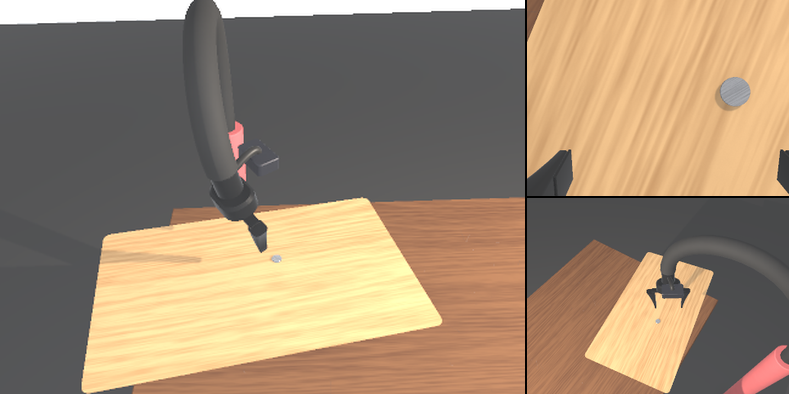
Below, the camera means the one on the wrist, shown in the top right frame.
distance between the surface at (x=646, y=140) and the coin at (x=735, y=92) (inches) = 2.5
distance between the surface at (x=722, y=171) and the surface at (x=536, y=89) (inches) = 5.0
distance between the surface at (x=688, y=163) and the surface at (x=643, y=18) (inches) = 3.8
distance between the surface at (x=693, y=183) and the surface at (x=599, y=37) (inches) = 4.3
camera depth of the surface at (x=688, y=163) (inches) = 7.3
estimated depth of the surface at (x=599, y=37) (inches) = 7.3
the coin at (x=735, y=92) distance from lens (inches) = 7.2
